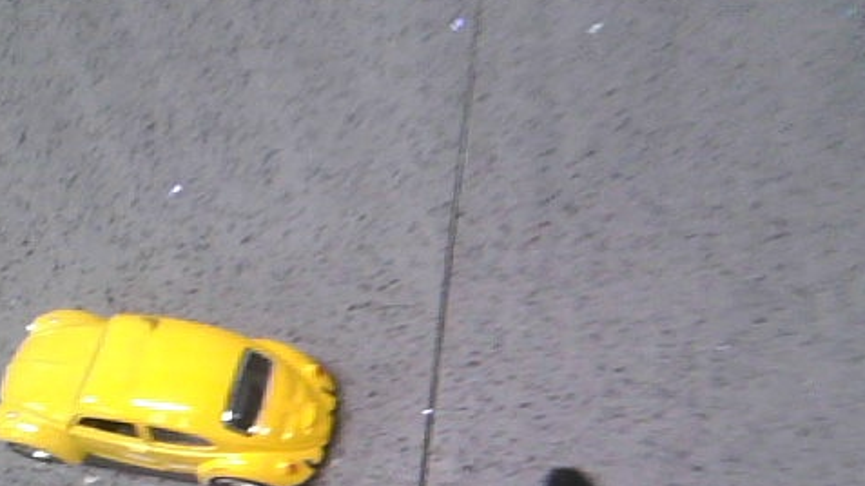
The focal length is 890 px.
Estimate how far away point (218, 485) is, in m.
0.283
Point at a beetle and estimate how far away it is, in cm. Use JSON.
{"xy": [167, 401], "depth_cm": 26.1}
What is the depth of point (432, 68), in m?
0.377
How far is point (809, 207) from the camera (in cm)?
33.2
